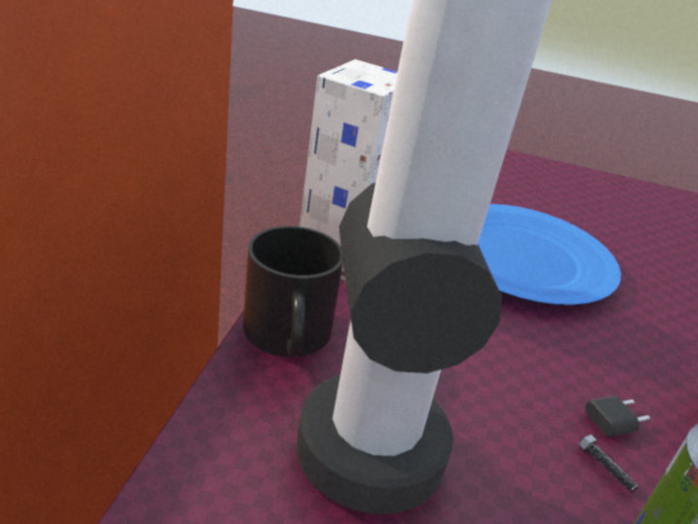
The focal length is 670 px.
How much distance separates the camera from the charger near <614, 415>? (Unit: m)
~0.550 m

How much distance separates the camera from the bolt near <607, 462>? (Unit: m)
~0.514 m

How much distance separates the camera from the plate near <546, 257>? (Unit: m)
~0.776 m

How much distance separates the camera from the mug near <290, 290>? (Unit: m)
~0.537 m

How much distance separates the camera from the point at <399, 393>? (Unit: m)
~0.423 m

How much distance separates the camera from the point at <376, 219>? (Unit: m)
~0.377 m

